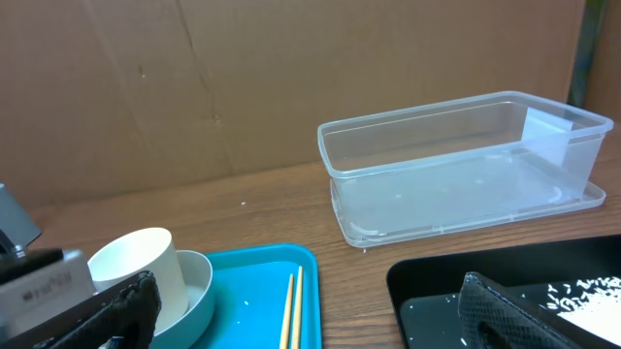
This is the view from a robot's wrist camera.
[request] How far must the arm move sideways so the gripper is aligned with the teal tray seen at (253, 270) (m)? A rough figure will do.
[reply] left: 0.07
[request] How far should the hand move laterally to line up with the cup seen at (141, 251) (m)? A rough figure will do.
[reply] left: 0.16
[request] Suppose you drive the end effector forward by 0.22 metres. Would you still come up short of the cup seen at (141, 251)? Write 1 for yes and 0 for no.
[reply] 0
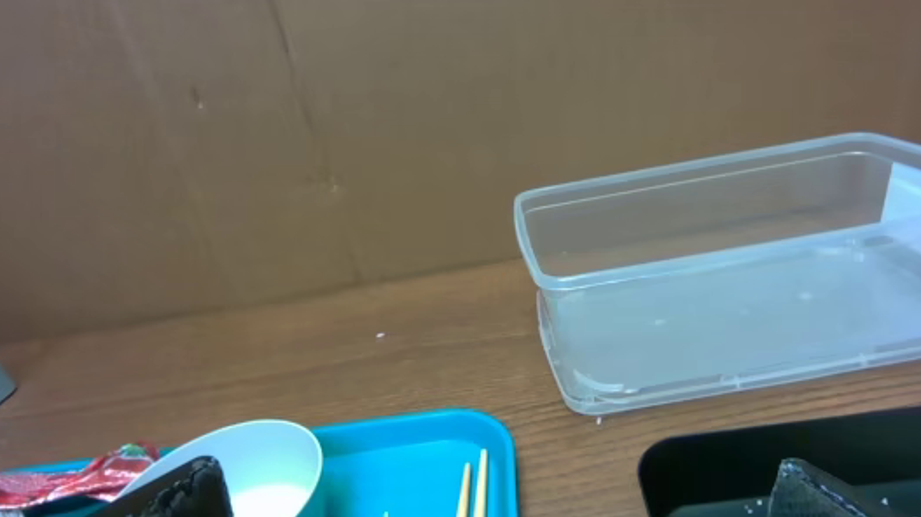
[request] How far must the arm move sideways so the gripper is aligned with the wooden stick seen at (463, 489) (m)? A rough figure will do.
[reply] left: 0.02
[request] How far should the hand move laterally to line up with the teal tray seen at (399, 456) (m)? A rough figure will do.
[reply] left: 0.07
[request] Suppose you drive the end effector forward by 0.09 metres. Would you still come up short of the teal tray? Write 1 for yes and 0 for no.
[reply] 1
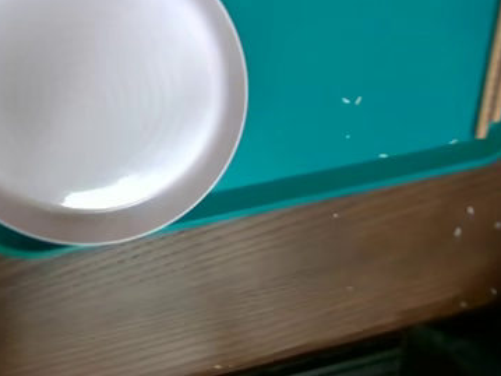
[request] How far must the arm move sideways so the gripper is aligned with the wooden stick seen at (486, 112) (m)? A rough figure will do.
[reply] right: 0.22
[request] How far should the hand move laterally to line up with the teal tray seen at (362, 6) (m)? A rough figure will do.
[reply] right: 0.11
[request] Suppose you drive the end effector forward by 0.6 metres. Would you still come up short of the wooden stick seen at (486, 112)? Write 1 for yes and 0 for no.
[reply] 0
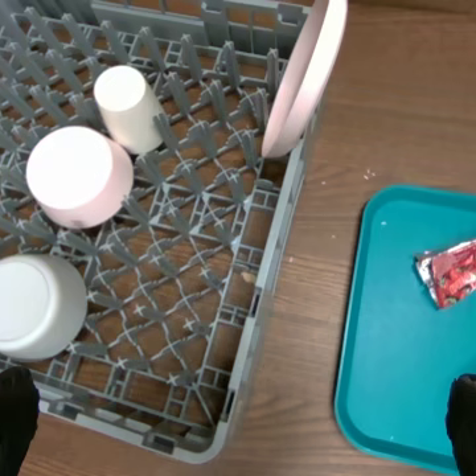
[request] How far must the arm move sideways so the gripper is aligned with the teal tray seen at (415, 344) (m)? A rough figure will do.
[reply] right: 0.19
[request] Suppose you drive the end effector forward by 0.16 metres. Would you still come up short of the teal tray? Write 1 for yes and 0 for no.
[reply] 1
